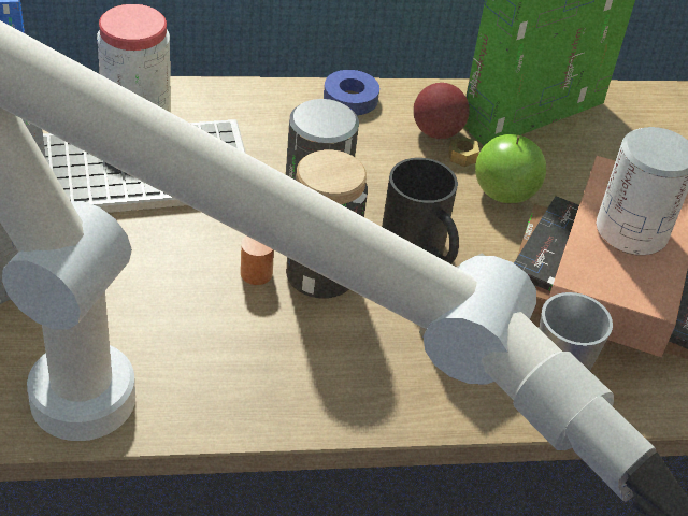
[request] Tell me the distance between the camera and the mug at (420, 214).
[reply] ~1.171 metres
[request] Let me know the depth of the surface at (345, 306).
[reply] ~1.176 metres
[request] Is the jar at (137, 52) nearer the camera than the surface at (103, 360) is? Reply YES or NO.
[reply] NO
